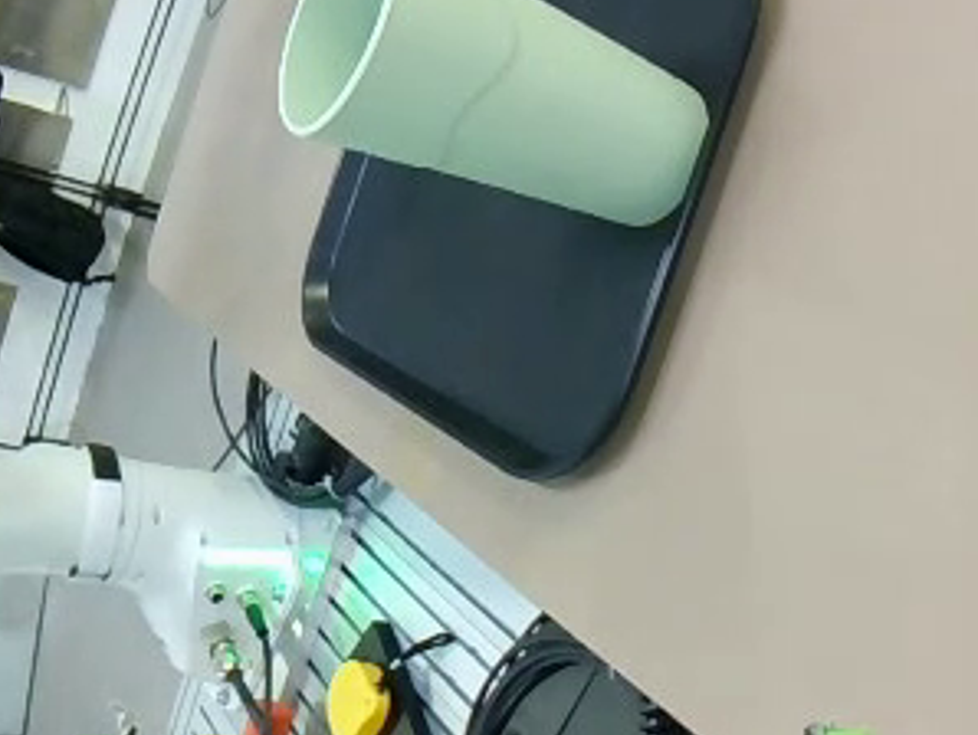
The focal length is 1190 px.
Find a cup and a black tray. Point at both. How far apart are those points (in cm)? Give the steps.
Cup: pixel (425, 63), depth ≈ 39.1 cm
Black tray: pixel (497, 310), depth ≈ 57.9 cm
Difference in the image plane ≈ 7.4 cm
Depth difference = 57.9 - 39.1 = 18.8 cm
Distance = √(difference in the image plane² + depth difference²) = √(7.4² + 18.8²) = 20.2 cm
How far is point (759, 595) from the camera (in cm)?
40.4
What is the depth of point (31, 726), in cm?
440.7
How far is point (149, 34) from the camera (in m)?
4.00
